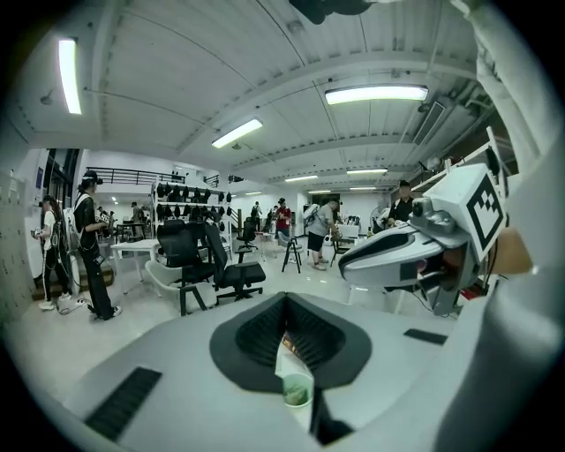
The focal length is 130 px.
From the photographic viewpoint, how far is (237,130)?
1.763 meters

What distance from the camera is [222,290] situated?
5.861 feet

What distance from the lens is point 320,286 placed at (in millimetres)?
1985

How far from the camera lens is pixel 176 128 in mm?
1821

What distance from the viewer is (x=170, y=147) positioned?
2435mm

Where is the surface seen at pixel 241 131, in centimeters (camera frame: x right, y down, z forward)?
(-62.4, -150.3, 179.7)

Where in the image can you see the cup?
(297, 390)

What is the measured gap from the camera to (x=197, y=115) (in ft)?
5.379

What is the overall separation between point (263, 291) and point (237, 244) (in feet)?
9.585

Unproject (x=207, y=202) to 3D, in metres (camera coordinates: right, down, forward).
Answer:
(-1.854, -0.585, 3.062)

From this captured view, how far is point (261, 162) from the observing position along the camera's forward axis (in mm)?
3582

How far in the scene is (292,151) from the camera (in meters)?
3.048

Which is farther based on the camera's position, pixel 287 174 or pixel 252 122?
pixel 287 174

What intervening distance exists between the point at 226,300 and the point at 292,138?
3.247 metres

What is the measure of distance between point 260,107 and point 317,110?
908 mm

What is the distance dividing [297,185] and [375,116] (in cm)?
327.7

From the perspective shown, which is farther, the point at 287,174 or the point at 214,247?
the point at 287,174
